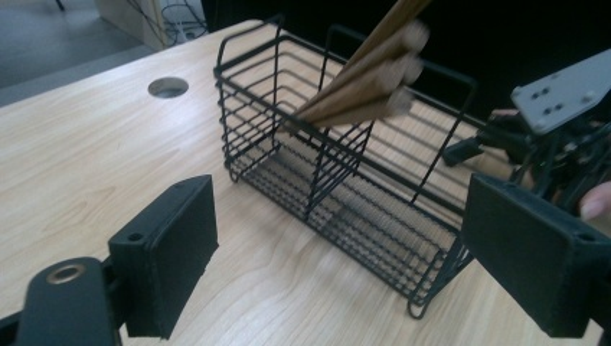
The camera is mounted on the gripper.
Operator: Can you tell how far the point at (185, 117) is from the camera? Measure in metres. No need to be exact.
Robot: 0.37 m
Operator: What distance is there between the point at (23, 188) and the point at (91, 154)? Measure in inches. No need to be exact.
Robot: 2 in
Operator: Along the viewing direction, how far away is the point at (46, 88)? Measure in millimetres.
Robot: 1299 mm
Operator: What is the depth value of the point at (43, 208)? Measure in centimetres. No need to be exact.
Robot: 27 cm
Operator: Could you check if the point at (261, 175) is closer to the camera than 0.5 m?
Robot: yes
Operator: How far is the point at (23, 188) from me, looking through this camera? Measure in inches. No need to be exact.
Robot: 11 in
